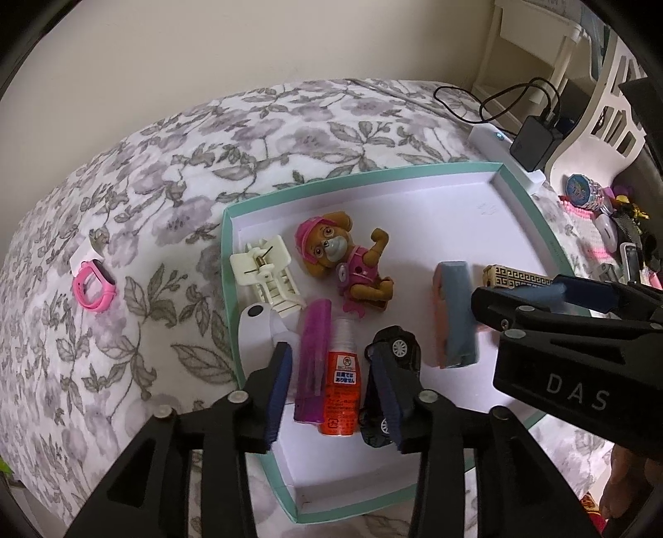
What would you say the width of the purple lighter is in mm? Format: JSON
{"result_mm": 16}
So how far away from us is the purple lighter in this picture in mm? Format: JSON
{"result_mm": 147}
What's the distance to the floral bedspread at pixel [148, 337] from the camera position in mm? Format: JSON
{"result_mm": 171}
